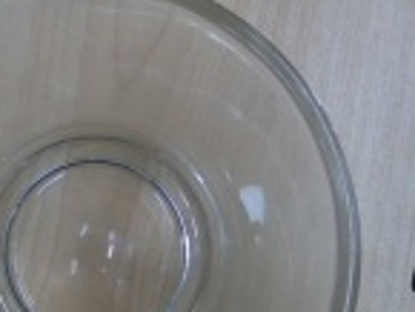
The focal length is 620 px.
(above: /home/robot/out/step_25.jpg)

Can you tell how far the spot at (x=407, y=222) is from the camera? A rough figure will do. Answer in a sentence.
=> The spot at (x=407, y=222) sits about 17 cm away.
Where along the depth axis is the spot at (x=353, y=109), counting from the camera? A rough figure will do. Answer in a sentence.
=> It's 18 cm away.
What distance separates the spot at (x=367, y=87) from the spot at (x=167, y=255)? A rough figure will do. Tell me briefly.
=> Roughly 7 cm in a straight line.
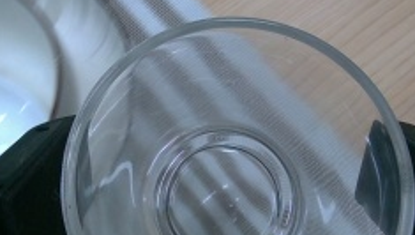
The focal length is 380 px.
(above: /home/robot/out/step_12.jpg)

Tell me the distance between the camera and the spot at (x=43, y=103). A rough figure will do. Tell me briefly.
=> 22 cm.
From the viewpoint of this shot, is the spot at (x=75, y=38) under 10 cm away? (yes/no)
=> No
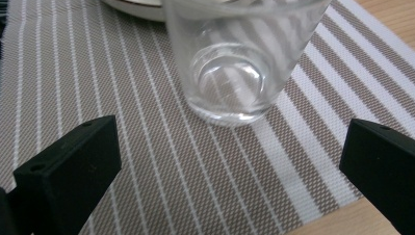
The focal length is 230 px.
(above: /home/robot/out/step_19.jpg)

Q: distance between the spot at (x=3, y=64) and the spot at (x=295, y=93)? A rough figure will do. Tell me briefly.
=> ~22 cm
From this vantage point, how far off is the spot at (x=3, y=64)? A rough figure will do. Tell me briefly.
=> Roughly 17 cm.
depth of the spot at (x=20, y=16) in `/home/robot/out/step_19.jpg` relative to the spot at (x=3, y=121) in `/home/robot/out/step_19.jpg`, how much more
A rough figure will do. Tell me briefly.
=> Close to 6 cm.
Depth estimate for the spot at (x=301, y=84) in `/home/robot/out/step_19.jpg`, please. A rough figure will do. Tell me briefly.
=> 16 cm or so.
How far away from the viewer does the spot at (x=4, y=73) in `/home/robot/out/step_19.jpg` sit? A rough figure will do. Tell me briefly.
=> Depth: 17 cm.
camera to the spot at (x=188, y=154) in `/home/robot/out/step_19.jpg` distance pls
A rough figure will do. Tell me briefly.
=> 13 cm from the camera.
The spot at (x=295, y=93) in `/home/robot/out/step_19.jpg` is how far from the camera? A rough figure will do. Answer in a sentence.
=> Its depth is about 16 cm.
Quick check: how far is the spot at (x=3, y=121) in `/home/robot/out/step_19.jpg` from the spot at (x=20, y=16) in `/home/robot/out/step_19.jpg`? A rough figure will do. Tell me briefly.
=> Somewhere around 12 cm.
